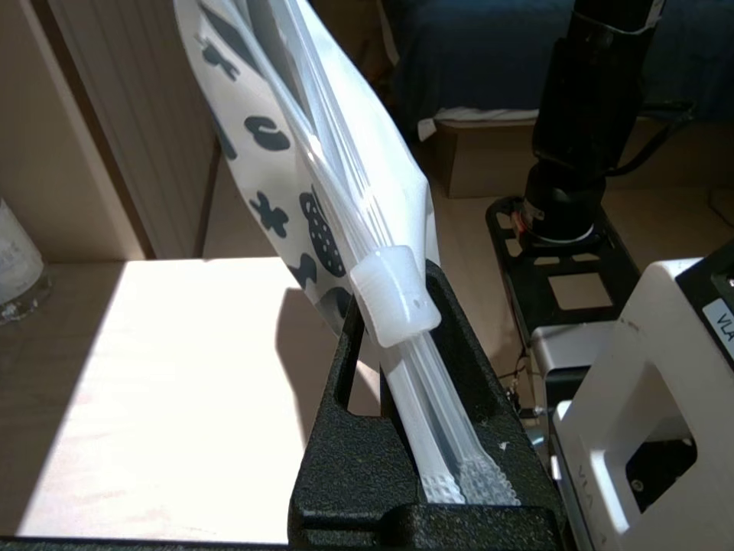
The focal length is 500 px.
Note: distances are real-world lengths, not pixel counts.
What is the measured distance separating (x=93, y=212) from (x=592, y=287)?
1.663 feet

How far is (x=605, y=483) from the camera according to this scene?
38.1 cm

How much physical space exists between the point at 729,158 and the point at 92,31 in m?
1.84

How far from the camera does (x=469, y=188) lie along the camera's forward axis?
1589 millimetres

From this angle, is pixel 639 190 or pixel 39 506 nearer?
pixel 39 506

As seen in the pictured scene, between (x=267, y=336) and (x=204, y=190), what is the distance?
1324 millimetres

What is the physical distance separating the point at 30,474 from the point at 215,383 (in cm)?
11.5

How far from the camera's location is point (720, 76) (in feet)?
4.27

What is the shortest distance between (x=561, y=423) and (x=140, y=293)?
0.38m

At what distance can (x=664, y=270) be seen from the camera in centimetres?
27.8

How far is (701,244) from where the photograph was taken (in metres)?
1.52

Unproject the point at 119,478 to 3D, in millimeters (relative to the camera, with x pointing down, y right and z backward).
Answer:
(117, -143, -281)

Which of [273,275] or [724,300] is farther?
[273,275]

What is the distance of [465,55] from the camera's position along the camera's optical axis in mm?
1252

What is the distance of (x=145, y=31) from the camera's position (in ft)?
3.62

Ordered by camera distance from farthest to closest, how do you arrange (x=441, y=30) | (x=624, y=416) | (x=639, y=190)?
(x=639, y=190) → (x=441, y=30) → (x=624, y=416)

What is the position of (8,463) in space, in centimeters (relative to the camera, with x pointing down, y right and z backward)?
(11.1, -21.3, -28.6)

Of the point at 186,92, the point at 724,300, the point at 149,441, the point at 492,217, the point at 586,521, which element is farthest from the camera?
the point at 186,92

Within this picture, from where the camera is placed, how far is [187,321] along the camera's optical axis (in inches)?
14.19

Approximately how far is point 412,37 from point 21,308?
1175mm

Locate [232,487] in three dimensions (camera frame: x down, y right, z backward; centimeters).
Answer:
(12.0, -7.7, -27.9)

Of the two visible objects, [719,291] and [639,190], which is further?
[639,190]

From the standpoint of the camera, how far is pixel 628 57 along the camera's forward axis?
465 millimetres
